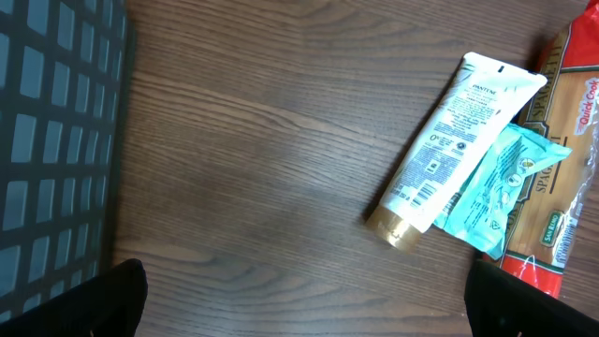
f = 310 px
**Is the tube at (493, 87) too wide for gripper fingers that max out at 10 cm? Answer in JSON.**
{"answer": false}

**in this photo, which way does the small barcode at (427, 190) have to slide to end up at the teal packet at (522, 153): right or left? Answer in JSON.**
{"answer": "right"}

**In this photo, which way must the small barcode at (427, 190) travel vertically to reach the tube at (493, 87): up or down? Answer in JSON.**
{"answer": "up"}

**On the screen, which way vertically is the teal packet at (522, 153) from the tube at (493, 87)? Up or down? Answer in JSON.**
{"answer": "down"}

